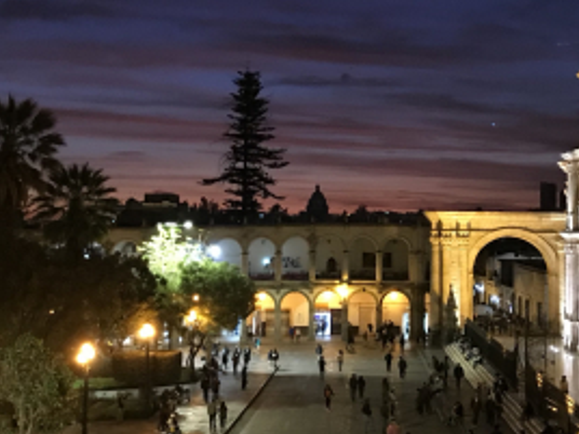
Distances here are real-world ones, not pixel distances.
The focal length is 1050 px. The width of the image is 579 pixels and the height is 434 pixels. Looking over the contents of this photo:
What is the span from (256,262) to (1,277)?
40360 mm

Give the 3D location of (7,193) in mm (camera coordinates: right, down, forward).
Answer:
(-8448, -732, 32191)

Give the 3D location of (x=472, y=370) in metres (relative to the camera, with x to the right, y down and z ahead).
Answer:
(7.41, 6.20, 42.48)

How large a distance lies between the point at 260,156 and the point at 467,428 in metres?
47.2

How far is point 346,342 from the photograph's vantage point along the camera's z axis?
5550cm

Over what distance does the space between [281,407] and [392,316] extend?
30.2 meters

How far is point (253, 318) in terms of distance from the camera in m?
63.8

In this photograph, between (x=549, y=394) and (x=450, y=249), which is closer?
(x=549, y=394)

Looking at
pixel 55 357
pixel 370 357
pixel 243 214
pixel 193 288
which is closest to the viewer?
pixel 55 357

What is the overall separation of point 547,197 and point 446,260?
13.5 meters

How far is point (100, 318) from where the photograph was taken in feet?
106

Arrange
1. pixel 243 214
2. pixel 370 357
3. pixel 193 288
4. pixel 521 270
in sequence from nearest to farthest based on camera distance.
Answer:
pixel 193 288, pixel 370 357, pixel 521 270, pixel 243 214

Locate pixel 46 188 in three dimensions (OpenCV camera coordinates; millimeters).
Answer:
(-7485, -885, 33021)

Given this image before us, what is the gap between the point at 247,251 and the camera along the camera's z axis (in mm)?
64518

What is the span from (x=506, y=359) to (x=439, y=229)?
70.3ft

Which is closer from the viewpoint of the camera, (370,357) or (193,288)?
(193,288)

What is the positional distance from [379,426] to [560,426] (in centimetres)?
609

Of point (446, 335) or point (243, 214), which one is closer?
point (446, 335)

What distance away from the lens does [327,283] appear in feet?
209

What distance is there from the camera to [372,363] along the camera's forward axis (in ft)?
159

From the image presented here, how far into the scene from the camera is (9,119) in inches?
1261

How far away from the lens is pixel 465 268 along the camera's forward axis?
5871 centimetres

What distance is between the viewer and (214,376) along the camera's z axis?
35283 millimetres
